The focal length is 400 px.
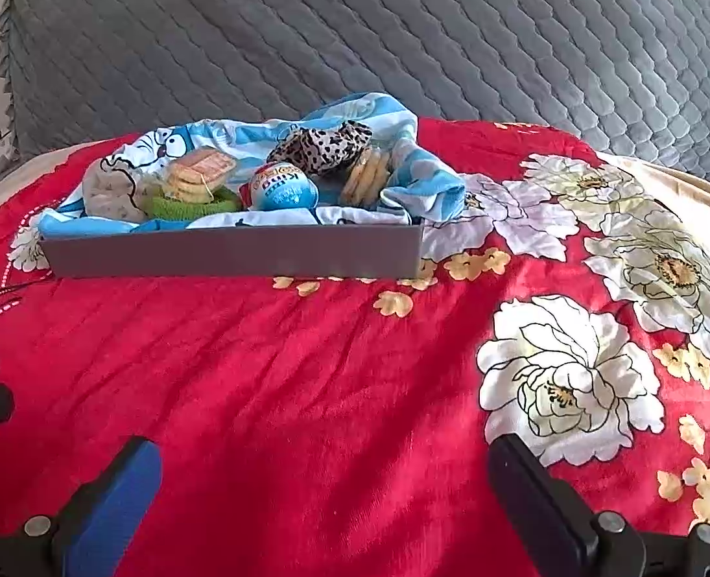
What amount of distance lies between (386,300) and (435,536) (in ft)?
0.439

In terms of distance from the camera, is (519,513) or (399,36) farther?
(399,36)

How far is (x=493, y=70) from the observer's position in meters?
0.567

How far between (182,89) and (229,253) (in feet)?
1.725

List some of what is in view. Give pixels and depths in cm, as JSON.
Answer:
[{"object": "blue cartoon cloth", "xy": [175, 143], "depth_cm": 40.1}, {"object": "shallow grey box", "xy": [233, 257], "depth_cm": 24.9}, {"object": "leopard-print scrunchie", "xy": [321, 146], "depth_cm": 28.2}, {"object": "green scrunchie", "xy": [187, 211], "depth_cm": 25.7}, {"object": "grey quilted headboard cover", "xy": [395, 1], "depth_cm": 52.0}]

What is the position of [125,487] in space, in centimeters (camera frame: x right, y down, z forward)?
(-5.6, 4.8, 7.7)

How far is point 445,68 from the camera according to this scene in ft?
1.874

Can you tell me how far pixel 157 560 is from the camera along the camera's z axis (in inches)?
4.32

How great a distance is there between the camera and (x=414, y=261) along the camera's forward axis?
24.3 cm

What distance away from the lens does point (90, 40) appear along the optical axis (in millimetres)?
523

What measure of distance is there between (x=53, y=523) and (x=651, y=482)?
0.643 feet

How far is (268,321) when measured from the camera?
8.57 inches

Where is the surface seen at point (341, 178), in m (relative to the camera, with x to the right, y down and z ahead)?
(-0.010, -0.087, 0.307)

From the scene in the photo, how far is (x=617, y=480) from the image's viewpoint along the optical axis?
0.118m

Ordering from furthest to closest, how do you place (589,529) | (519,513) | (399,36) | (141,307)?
(399,36), (141,307), (519,513), (589,529)

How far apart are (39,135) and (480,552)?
969mm

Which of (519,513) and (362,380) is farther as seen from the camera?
(362,380)

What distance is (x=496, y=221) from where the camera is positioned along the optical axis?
285 mm
